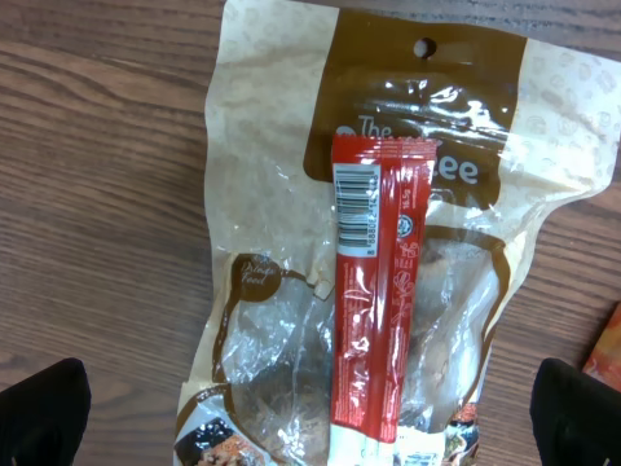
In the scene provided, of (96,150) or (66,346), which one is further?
(66,346)

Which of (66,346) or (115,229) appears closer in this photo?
(115,229)

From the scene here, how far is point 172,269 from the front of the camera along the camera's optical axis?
200 millimetres

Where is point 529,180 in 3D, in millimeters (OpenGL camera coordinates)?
(78, 19, -151)

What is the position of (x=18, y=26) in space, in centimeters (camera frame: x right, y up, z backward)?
(-12.1, 8.5, -17.0)

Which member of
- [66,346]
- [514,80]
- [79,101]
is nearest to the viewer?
[514,80]

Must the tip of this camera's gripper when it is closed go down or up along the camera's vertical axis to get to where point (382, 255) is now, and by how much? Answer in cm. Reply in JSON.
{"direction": "up", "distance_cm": 2.6}

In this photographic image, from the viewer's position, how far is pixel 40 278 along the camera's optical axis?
0.209m

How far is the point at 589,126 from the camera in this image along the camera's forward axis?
15.4 cm

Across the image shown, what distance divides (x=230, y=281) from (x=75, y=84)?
0.106m

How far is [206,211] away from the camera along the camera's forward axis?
0.569 feet

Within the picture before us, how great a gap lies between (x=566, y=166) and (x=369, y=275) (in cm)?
8.1

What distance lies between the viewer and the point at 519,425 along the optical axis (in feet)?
0.696

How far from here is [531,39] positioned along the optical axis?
15.1 cm

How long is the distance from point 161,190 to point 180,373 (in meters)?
0.099

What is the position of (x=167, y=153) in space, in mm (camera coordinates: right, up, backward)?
(-62, 35, -182)

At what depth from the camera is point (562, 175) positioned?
0.499ft

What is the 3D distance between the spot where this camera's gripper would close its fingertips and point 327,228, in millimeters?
69

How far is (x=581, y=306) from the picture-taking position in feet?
0.618

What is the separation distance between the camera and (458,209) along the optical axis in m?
0.148

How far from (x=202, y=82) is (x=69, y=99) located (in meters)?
0.060

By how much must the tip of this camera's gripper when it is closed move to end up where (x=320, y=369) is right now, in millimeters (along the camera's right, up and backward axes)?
(7, -24, -85)

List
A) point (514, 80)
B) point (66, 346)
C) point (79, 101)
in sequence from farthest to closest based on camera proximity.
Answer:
1. point (66, 346)
2. point (79, 101)
3. point (514, 80)

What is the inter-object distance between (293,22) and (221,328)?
12.8 centimetres

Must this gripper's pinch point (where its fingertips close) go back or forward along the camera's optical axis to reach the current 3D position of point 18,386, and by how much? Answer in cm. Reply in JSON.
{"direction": "back", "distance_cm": 1.7}

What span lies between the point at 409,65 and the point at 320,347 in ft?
0.379

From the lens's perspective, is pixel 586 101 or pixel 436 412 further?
pixel 436 412
